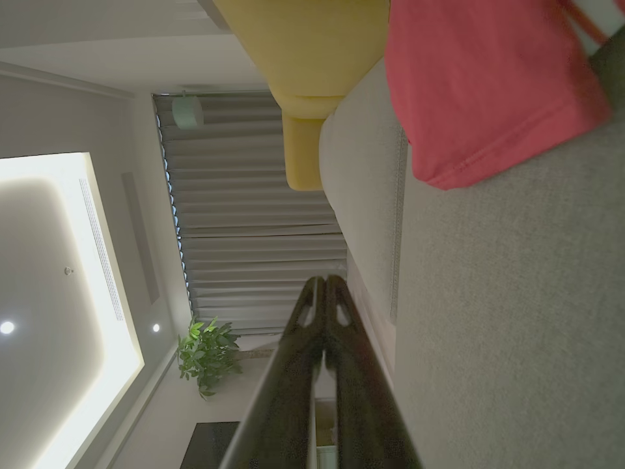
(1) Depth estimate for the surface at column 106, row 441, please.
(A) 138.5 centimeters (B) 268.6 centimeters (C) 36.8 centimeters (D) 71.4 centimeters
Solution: B
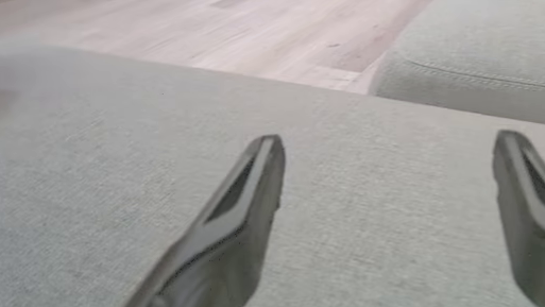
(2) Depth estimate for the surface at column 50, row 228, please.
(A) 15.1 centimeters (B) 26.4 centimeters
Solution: B
